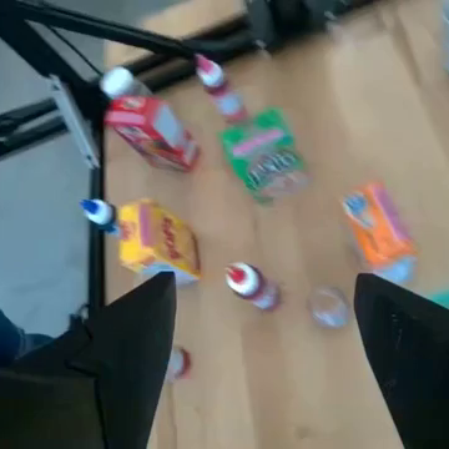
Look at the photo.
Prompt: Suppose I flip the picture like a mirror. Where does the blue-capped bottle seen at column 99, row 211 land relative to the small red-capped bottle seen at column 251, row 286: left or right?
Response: right

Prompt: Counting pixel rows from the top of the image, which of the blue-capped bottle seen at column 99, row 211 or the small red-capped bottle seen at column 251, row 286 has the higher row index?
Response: the small red-capped bottle

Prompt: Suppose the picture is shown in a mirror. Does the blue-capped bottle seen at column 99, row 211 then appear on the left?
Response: no

